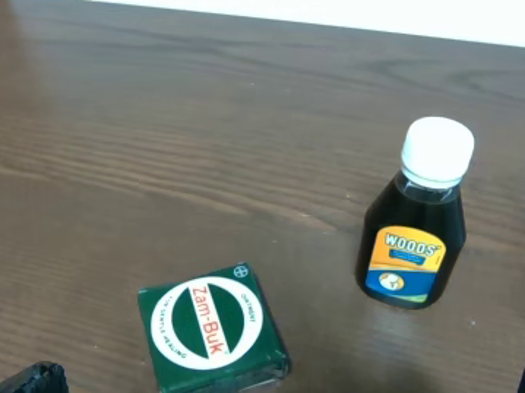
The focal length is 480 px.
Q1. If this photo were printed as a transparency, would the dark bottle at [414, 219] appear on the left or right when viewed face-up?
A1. right

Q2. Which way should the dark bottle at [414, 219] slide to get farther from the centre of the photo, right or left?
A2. right

